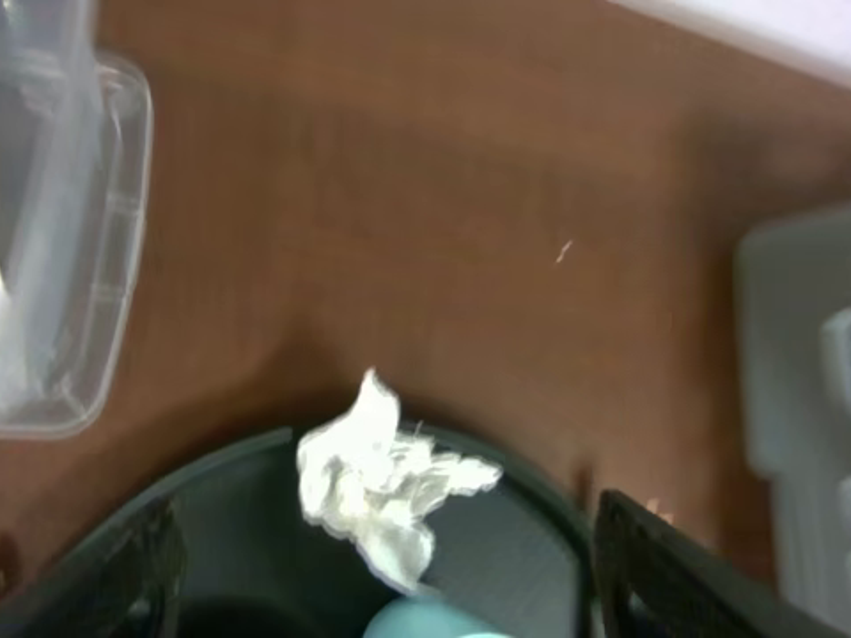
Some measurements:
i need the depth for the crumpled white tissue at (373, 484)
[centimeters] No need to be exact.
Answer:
about 29 centimeters
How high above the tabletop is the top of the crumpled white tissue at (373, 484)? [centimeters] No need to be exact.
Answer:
about 4 centimeters
